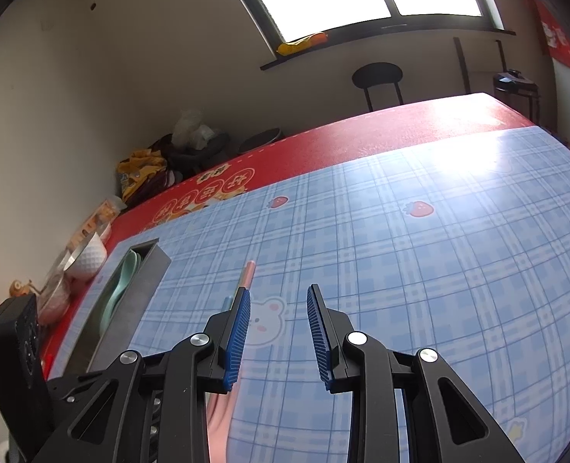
I'd like the distance from the camera to the spot at pixel (x=421, y=81). Report lengths in centimetres. Return JSON.
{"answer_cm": 86.5}
What depth does the camera see the spot at pixel (x=159, y=281) at? Report lengths in centimetres. Return JSON.
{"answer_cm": 29.7}
What is the distance between the camera and the spot at pixel (x=216, y=113)? Report lengths in centimetres. Return JSON.
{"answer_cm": 113.5}
Of the two, the spot at pixel (x=370, y=272) and the spot at pixel (x=392, y=113), which one is farther back? Return JSON.
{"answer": "spot at pixel (x=392, y=113)"}
Next: the spot at pixel (x=206, y=228) or the spot at pixel (x=371, y=70), which is closer to the camera? Return JSON.
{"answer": "spot at pixel (x=206, y=228)"}
